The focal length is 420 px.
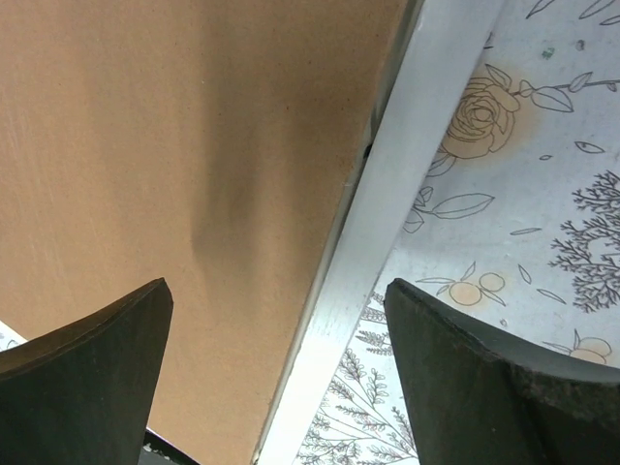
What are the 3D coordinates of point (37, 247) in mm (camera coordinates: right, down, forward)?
(-148, 8, 216)

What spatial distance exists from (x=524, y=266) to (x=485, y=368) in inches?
3.45

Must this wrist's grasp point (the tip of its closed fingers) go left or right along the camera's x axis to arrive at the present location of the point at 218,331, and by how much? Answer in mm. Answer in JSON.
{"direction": "left", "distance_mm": 28}

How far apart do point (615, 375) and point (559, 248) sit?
88 millimetres

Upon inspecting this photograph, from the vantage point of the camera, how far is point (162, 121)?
14.5 centimetres

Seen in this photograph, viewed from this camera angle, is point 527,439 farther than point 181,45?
No

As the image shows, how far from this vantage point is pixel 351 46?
0.368ft

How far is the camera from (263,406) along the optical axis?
192 millimetres

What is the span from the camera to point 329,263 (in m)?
0.146

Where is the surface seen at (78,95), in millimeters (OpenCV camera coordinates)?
(-89, -53, 155)

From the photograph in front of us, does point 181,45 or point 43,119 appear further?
point 43,119

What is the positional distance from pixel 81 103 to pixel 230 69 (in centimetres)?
7.0

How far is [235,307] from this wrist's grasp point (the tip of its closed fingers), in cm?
3.0

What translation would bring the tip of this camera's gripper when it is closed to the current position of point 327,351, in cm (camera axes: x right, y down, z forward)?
(1.9, 2.7, 1.8)

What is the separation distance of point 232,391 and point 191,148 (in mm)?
117

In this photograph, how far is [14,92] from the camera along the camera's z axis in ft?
0.560

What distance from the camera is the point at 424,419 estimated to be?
0.361ft

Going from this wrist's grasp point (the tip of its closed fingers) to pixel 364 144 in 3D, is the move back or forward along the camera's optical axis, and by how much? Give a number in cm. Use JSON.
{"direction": "back", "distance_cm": 2.6}

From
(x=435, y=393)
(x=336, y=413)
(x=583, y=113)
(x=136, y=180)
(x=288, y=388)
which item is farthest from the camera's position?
(x=336, y=413)

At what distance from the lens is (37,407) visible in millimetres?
65

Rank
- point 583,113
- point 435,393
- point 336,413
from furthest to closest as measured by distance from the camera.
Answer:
point 336,413 > point 583,113 > point 435,393

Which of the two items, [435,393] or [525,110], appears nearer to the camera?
[435,393]

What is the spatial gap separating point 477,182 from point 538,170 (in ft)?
0.059

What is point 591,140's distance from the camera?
0.130 meters

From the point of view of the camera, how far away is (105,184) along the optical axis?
0.560 feet

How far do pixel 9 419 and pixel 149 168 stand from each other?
113mm

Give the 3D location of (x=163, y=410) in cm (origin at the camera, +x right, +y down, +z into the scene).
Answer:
(-8.4, 10.1, 23.1)
